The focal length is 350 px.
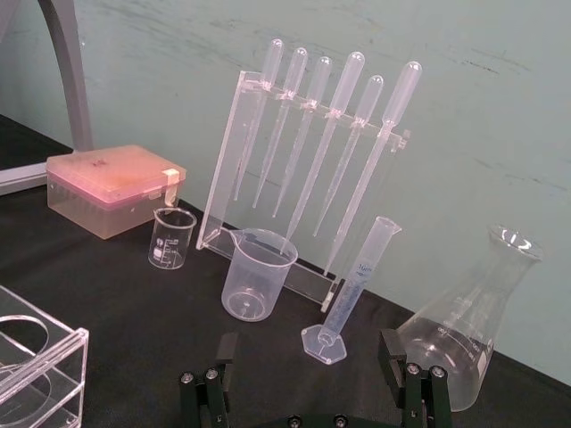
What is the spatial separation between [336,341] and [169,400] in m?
0.15

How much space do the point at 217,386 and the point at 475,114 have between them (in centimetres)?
55.0

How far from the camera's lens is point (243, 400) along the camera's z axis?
24.5 cm

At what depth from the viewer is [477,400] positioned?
318 mm

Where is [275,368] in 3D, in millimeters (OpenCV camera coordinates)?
(-11, 118, 277)

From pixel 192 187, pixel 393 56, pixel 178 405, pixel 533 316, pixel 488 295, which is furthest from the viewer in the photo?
pixel 192 187

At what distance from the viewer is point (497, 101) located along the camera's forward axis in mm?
517

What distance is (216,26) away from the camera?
0.64 m

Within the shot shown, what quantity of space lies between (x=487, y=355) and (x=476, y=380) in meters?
0.02

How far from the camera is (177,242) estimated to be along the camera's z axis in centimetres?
32.5

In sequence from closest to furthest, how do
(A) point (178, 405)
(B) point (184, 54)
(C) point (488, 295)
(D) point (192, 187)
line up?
(A) point (178, 405) < (C) point (488, 295) < (B) point (184, 54) < (D) point (192, 187)

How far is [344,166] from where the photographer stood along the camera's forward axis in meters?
0.32

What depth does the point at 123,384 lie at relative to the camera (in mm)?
227

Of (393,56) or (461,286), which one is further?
(393,56)

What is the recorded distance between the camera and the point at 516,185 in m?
0.54

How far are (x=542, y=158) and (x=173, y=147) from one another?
672mm

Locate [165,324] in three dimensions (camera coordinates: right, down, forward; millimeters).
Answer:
(-99, 84, 280)

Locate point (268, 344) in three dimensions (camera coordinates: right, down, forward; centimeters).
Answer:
(-1.7, 10.6, 29.7)

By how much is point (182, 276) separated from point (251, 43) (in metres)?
0.47

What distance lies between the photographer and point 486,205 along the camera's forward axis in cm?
56.6

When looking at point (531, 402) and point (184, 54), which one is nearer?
point (531, 402)

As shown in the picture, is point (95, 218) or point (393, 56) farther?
point (393, 56)

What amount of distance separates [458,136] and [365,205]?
18.5 cm
